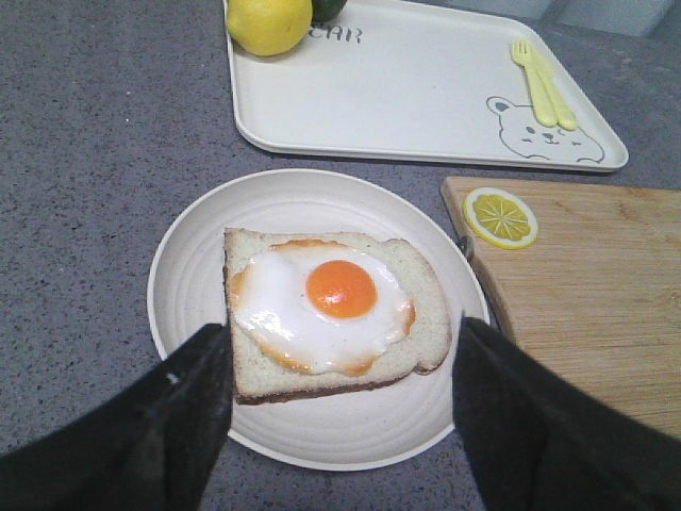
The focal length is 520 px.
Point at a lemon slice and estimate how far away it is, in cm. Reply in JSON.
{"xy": [497, 215], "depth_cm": 39.3}
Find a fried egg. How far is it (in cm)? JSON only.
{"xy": [322, 308], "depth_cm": 29.4}
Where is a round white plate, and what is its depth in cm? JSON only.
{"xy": [377, 428], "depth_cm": 27.8}
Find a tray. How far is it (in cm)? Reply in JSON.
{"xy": [405, 80], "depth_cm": 52.0}
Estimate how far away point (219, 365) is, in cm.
10.2
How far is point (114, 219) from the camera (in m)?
0.33
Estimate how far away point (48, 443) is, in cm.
7.0
